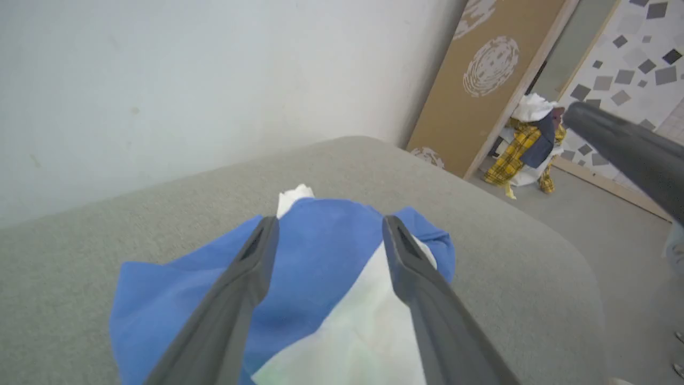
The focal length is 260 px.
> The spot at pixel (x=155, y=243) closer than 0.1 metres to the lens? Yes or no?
No
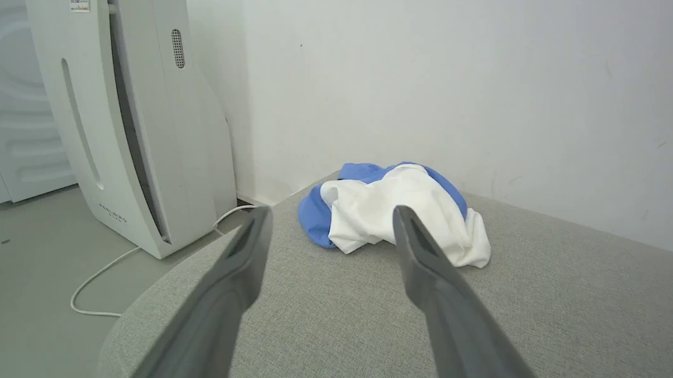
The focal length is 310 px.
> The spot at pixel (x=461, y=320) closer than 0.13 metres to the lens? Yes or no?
Yes
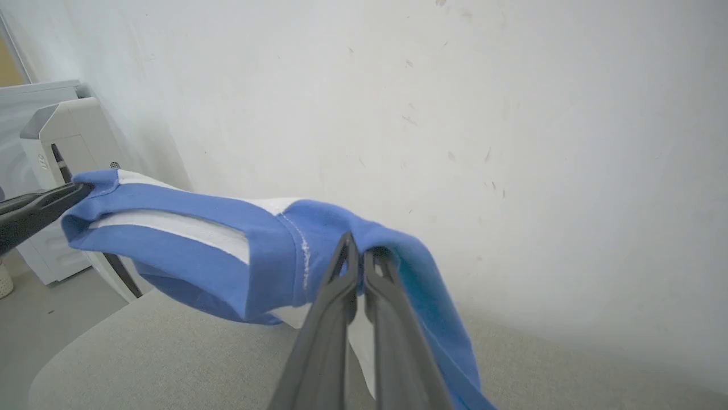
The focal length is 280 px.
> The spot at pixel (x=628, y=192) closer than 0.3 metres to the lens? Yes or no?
No
